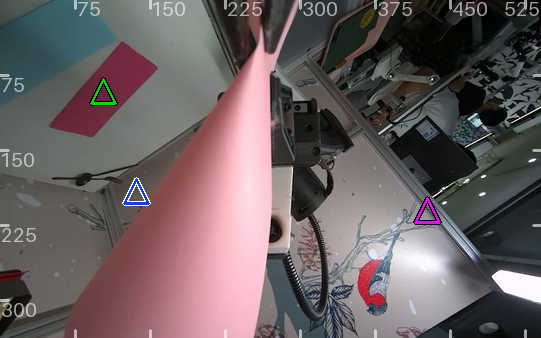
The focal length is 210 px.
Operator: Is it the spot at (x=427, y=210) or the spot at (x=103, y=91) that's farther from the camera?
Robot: The spot at (x=427, y=210) is further away.
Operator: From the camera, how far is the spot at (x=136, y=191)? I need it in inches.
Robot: 35.1 inches or so.
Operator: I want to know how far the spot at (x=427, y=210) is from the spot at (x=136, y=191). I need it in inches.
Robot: Best guess: 43.4 inches.
